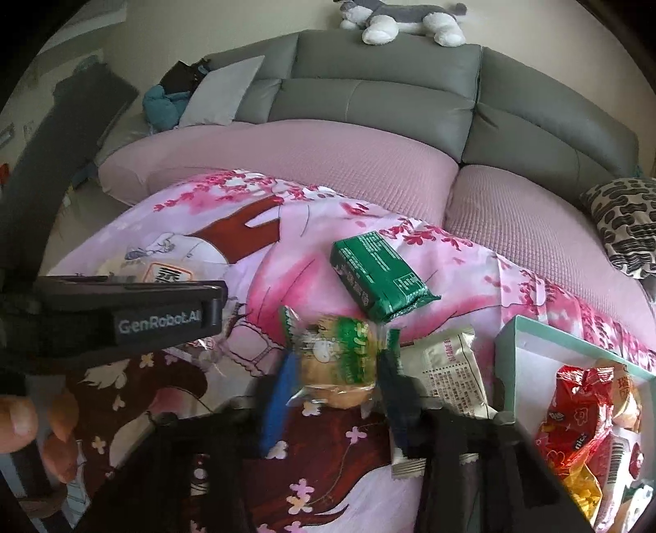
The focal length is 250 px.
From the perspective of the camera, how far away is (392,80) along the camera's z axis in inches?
25.50

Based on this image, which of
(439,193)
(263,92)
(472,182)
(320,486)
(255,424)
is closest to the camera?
(255,424)

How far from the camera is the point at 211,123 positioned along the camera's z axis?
2.705 ft

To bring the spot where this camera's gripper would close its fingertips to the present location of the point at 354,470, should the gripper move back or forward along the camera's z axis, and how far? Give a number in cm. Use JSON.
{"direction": "back", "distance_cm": 2.4}

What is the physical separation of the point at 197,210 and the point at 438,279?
0.267m

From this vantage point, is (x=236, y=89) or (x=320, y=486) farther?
(x=236, y=89)

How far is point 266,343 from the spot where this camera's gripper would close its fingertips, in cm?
5.0

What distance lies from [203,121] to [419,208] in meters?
1.053

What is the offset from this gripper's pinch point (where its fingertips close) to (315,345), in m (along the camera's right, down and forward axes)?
(-0.010, -0.007, 0.001)

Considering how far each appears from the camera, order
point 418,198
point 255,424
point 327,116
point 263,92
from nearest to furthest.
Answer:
point 255,424 → point 418,198 → point 327,116 → point 263,92

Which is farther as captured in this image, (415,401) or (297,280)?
(297,280)

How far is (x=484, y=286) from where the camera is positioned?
0.198 meters

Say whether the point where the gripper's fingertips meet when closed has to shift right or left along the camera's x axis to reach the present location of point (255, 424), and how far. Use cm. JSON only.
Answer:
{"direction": "left", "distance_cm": 2.6}

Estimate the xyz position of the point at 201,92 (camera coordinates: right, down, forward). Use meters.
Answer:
(-0.638, -0.959, 0.824)

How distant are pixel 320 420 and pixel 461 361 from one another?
0.276 ft

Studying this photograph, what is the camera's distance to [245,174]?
34.4 centimetres

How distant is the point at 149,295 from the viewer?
0.203 feet

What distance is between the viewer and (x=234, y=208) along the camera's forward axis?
25.9 centimetres

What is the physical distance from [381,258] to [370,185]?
226 millimetres

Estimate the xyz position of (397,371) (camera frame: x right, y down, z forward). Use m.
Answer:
(0.027, 0.034, 0.099)

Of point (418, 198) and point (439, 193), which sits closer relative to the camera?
point (418, 198)

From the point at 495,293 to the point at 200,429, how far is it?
0.233 m

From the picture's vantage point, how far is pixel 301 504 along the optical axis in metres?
0.090

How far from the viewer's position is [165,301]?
0.067m

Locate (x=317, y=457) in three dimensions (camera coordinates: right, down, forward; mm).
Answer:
(-8, 86, 109)

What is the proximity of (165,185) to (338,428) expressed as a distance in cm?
68.1

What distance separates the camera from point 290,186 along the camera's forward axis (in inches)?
12.45
